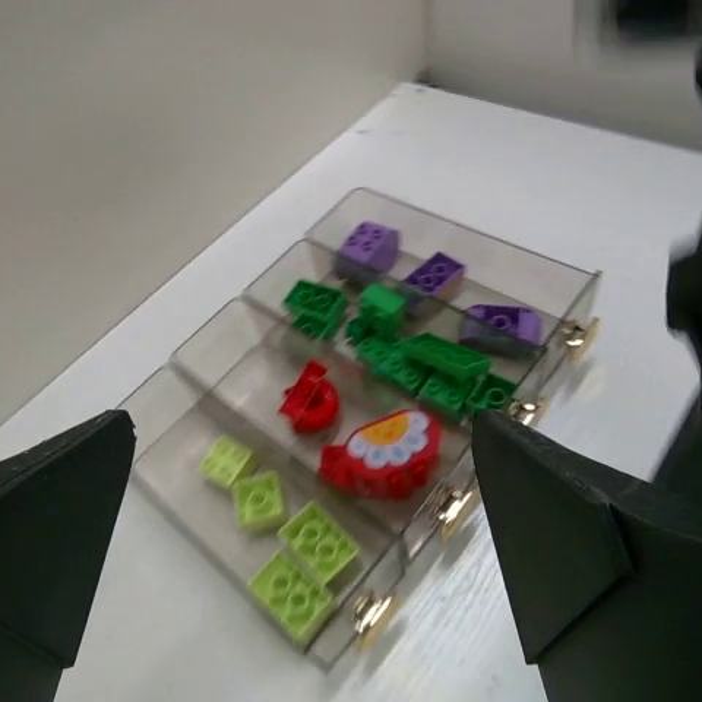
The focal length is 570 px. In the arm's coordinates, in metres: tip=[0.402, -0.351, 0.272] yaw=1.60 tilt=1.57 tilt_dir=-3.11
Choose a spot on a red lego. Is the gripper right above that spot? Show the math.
Red lego: at (389, 457)
Where the gripper would land: (399, 649)
Offset right in the picture ≈ 0.009 m
Offset up in the picture ≈ 0.098 m
Picture right, in the arm's axes = (cos(yaw), sin(yaw)) = (cos(1.60), sin(1.60)) = (-0.029, 1.000)
Picture up, in the arm's axes = (-sin(yaw), cos(yaw)) = (-1.000, -0.029)
Move = offset right * picture right + offset up * picture up = 0.009 * (-0.029, 1.000) + 0.098 * (-1.000, -0.029) = (-0.098, 0.006) m
Target = tip + move = (0.402, -0.351) + (-0.098, 0.006) = (0.304, -0.345) m
Length of the move = sqrt((-0.098)^2 + 0.006^2) = 0.098 m
Lined up (within 0.02 m)? 0.098 >= 0.02, so no
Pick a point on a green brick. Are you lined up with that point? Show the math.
Green brick: at (297, 603)
Where the gripper would land: (399, 649)
Offset right in the picture ≈ -0.058 m
Offset up in the picture ≈ 0.025 m
Picture right, in the arm's axes = (cos(yaw), sin(yaw)) = (cos(1.60), sin(1.60)) = (-0.029, 1.000)
Picture up, in the arm's axes = (-sin(yaw), cos(yaw)) = (-1.000, -0.029)
Move = offset right * picture right + offset up * picture up = -0.058 * (-0.029, 1.000) + 0.025 * (-1.000, -0.029) = (-0.023, -0.059) m
Target = tip + move = (0.402, -0.351) + (-0.023, -0.059) = (0.379, -0.410) m
Length of the move = sqrt((-0.023)^2 + (-0.059)^2) = 0.063 m
Lined up (within 0.02 m)? 0.063 >= 0.02, so no
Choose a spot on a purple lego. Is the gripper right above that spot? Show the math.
Purple lego: at (369, 252)
Where the gripper would land: (399, 649)
Offset right in the picture ≈ 0.007 m, ignoring height (the point only appears left of the landing spot because of the viewpoint)
Offset up in the picture ≈ 0.304 m
Picture right, in the arm's axes = (cos(yaw), sin(yaw)) = (cos(1.60), sin(1.60)) = (-0.029, 1.000)
Picture up, in the arm's axes = (-sin(yaw), cos(yaw)) = (-1.000, -0.029)
Move = offset right * picture right + offset up * picture up = 0.007 * (-0.029, 1.000) + 0.304 * (-1.000, -0.029) = (-0.304, -0.002) m
Target = tip + move = (0.402, -0.351) + (-0.304, -0.002) = (0.098, -0.353) m
Length of the move = sqrt((-0.304)^2 + (-0.002)^2) = 0.304 m
Lined up (within 0.02 m)? 0.304 >= 0.02, so no
